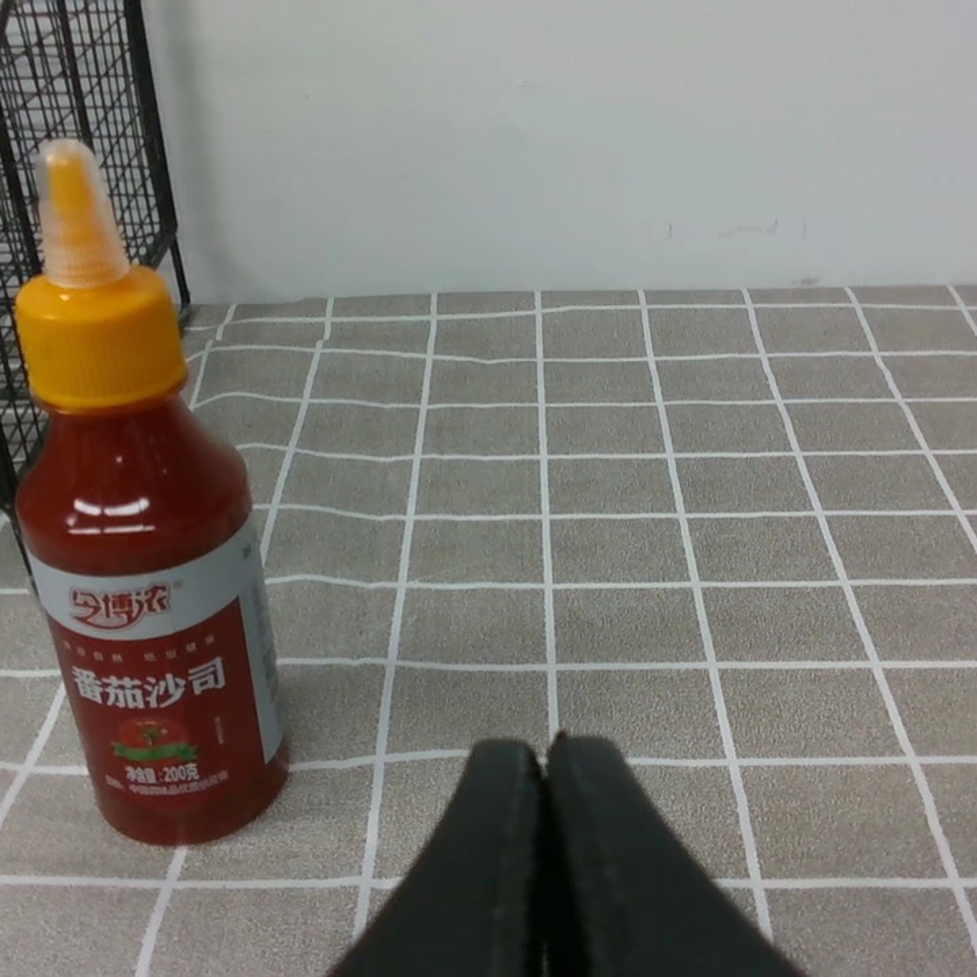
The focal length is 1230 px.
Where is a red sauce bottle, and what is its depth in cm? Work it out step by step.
Position in the image: (143, 544)
Opposite edges: (19, 521), (241, 461)
Apparent size = √((241 − 19)² + (521 − 461)²) = 230 px
True size ≈ 5.1 cm
Depth = focal length × true size ÷ apparent size = 1230 × 5.1 ÷ 230 = 27.3 cm
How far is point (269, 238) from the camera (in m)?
0.58
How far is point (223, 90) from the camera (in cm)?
53.8
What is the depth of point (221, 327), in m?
0.57
